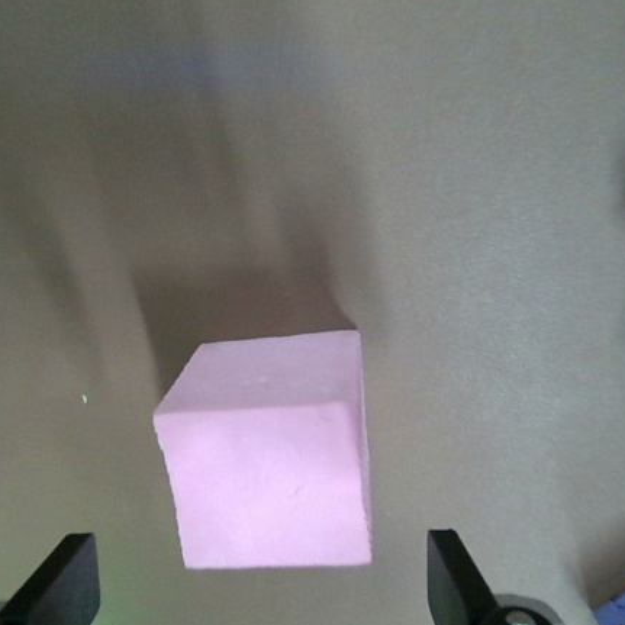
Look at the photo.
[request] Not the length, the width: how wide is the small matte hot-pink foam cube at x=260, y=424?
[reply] 5.8 centimetres
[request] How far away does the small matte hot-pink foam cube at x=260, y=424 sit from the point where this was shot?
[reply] 15.7 centimetres
